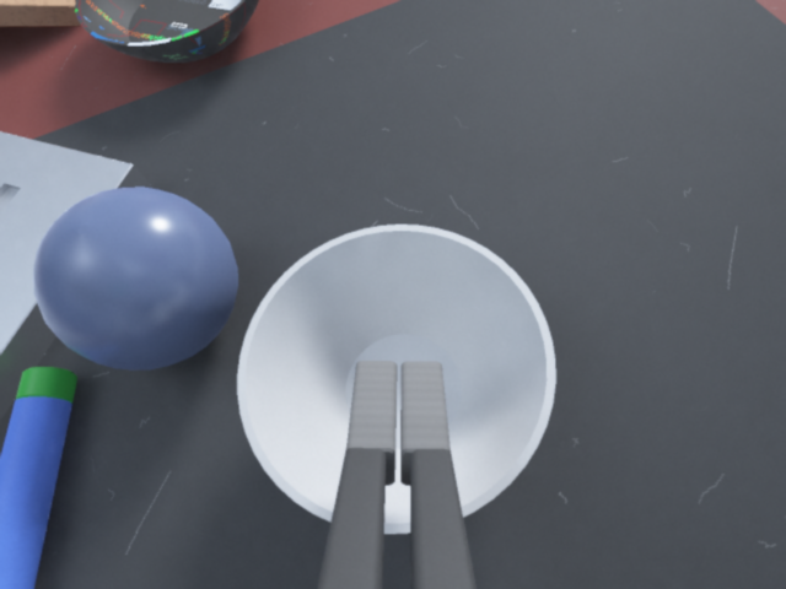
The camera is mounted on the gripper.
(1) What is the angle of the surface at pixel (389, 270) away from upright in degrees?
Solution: 34 deg
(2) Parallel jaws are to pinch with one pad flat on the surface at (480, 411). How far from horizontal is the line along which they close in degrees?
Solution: 35 deg
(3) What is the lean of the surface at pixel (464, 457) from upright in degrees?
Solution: 35 deg
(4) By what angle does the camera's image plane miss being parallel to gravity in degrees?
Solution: 64 deg
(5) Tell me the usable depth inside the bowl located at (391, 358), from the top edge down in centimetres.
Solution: 3.6 cm
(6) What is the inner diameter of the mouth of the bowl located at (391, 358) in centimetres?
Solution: 9.1 cm
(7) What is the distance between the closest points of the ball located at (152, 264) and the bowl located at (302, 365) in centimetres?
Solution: 2.0 cm
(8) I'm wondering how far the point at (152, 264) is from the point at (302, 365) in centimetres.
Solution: 5.8 cm
